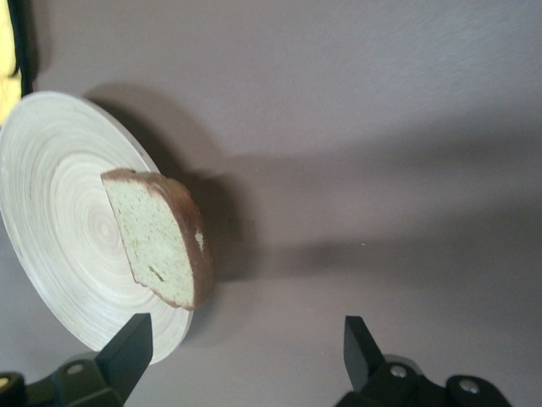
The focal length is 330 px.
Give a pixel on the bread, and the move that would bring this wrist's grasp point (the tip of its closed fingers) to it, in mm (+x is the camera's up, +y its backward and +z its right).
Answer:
(157,238), offset (33, -97, -81)

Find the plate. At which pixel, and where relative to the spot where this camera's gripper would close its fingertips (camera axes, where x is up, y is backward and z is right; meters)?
(59,220), offset (0.040, -0.229, -0.247)

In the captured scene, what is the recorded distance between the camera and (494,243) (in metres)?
0.204

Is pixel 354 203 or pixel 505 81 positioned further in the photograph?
pixel 354 203

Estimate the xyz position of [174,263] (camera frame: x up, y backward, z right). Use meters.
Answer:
(-0.046, -0.255, -0.077)

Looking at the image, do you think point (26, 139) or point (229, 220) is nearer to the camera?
point (229, 220)

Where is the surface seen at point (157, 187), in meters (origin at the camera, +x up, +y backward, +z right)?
(0.012, -0.239, -0.085)

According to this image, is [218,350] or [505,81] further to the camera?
[218,350]

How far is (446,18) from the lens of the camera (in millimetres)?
183

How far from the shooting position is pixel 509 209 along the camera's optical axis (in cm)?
19.6

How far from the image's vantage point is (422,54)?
0.194 metres

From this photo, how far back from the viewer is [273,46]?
0.765 ft

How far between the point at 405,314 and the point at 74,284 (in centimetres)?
38.4

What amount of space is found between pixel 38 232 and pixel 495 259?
1.559ft

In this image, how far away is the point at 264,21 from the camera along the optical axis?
0.231 metres

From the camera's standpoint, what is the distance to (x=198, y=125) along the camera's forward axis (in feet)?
0.927

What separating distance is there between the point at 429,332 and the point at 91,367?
0.225 metres

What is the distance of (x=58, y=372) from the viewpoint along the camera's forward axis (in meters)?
0.103

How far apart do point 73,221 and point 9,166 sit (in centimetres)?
9.1
